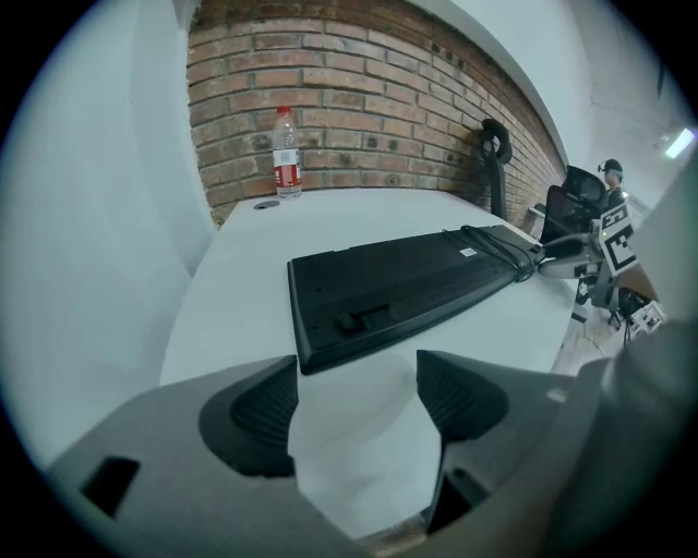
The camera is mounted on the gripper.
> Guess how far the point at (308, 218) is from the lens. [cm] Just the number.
30
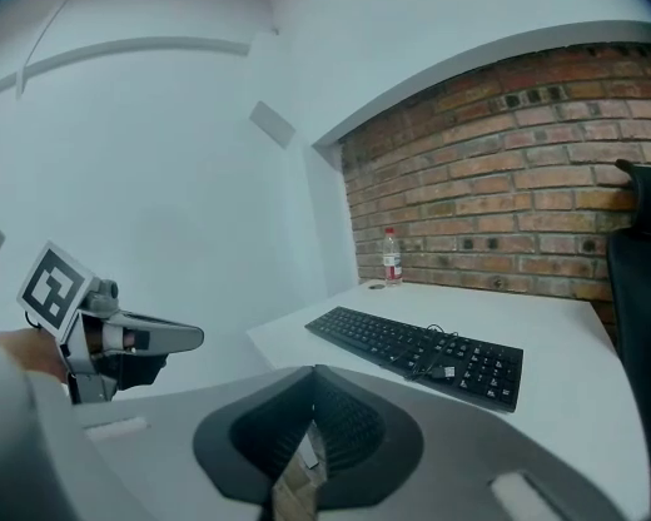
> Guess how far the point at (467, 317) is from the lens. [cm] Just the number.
38
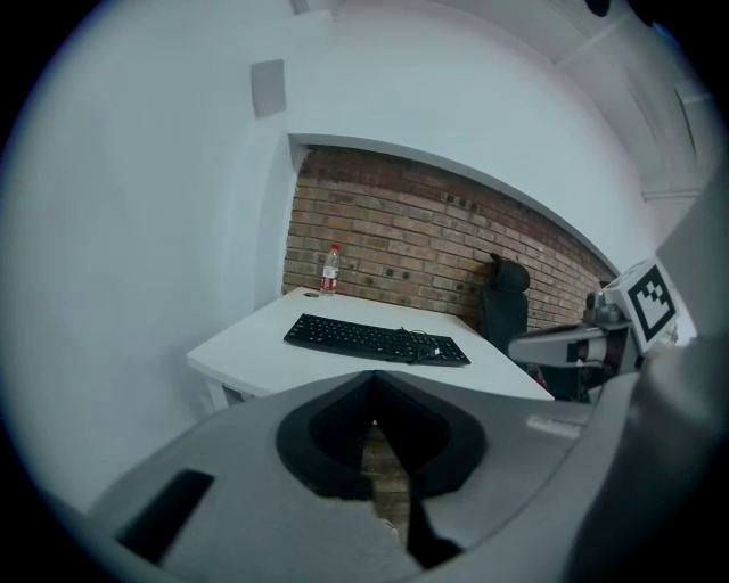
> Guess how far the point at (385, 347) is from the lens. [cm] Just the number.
38
